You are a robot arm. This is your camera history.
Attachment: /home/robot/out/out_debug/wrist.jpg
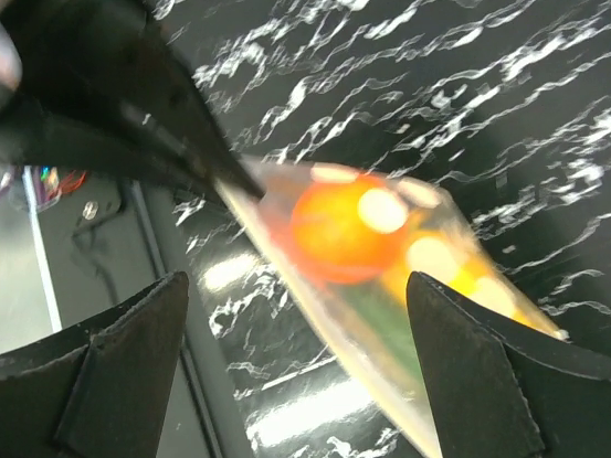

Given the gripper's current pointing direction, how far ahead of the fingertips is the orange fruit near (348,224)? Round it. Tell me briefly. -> 7 cm or so.
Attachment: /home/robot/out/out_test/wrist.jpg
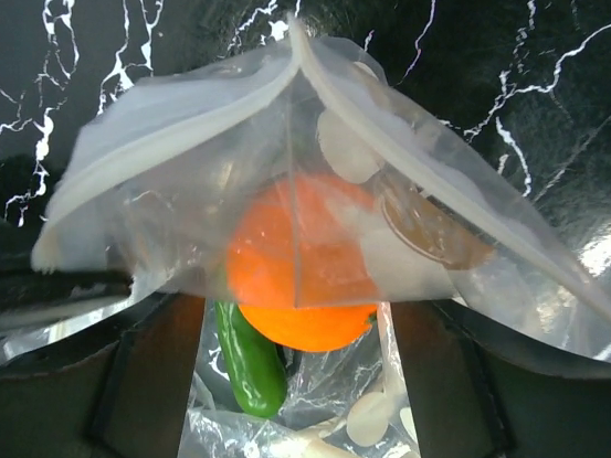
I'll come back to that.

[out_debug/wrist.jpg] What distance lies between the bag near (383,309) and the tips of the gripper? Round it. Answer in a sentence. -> The gap is 8 cm.
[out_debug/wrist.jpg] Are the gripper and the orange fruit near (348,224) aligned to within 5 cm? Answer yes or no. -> no
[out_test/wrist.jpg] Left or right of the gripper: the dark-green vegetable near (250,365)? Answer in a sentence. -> The answer is left.
